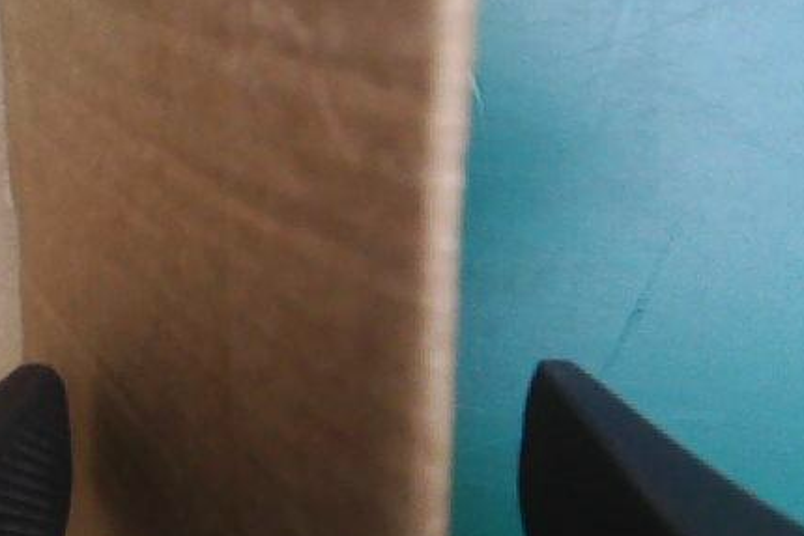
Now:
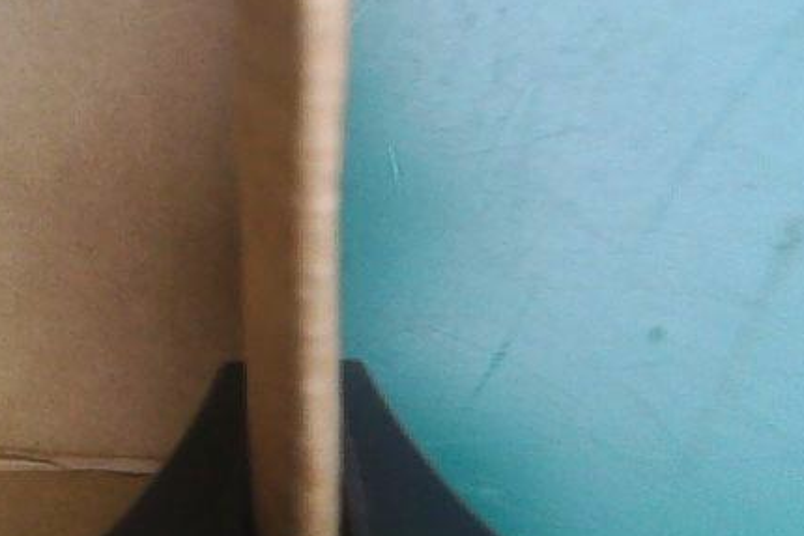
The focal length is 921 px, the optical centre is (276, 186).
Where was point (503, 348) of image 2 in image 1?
[641, 303]
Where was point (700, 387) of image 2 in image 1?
out of view
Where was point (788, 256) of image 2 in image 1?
out of view
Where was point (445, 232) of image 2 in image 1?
[550, 162]
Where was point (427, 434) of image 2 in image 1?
hidden
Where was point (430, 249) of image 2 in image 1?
[532, 185]
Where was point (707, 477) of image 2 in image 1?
out of view
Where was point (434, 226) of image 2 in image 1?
[534, 156]
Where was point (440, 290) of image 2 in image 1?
[549, 236]
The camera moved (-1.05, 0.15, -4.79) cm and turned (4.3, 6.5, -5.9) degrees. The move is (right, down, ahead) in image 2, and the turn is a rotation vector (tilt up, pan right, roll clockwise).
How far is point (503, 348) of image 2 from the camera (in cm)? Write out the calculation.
Same point in image 1: (641, 303)
Lens distortion: small
Without the rotation = (641, 303) rotated by (-4.3, -6.5, 5.9) degrees = (512, 399)
Disparity in y = 399 − 348 = 51 px
Pixels from centre = 399 − 186 = 213 px
Depth = (focal length × move down − pixels from centre × move ahead) / disparity = (921 × 0.15 − 213 × (-4.79)) / 51 = (138.15 − (-1020.27)) / 51 = 1158.42 / 51 = 22.7 cm
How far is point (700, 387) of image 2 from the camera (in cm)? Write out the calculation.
Same point in image 1: out of view, so can't triangulate
Estimated depth ≈ 22.8 cm
